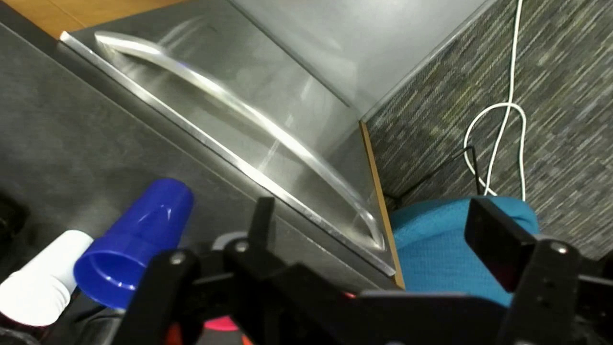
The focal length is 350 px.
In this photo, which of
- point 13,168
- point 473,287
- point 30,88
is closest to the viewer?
point 30,88

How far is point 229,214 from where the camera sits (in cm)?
48.2

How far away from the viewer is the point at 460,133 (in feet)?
4.468

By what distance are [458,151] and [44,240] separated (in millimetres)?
1340

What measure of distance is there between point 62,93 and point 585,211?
1.904m

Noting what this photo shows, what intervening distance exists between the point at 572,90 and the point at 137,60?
1.437m

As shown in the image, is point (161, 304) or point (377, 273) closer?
point (161, 304)

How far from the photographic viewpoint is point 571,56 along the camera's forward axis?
1213mm

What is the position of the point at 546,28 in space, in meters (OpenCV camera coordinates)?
(0.798, -0.479, 1.172)

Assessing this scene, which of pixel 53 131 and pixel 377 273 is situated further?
pixel 377 273

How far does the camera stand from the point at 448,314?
0.089 metres

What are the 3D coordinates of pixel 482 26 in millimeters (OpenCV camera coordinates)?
(583, -485, 1169)

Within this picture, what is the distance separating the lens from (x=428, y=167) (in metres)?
1.441

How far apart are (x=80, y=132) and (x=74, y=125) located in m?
0.010

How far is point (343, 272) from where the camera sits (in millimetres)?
509

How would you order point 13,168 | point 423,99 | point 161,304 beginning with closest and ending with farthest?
point 161,304, point 13,168, point 423,99

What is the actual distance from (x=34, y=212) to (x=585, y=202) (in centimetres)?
189.2

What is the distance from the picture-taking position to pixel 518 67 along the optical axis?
4.054ft

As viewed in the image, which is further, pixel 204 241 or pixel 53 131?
pixel 204 241

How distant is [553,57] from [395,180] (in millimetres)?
699

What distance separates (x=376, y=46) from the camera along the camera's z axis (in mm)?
1193

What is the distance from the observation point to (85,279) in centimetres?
37.4

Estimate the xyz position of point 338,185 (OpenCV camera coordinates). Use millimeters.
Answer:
(48, 19, 528)
